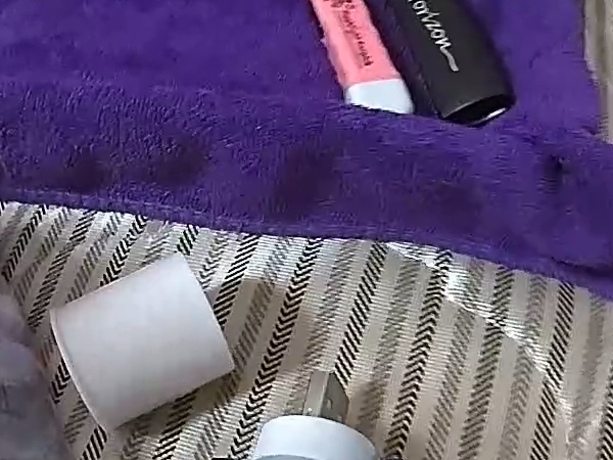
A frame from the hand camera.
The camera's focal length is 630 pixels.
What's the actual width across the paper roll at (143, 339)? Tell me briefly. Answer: Measured across, the paper roll at (143, 339) comes to 3.1 cm.
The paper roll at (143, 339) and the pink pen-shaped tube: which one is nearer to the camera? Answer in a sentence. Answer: Depth-wise, of the paper roll at (143, 339) and the pink pen-shaped tube, the nearer is the paper roll.
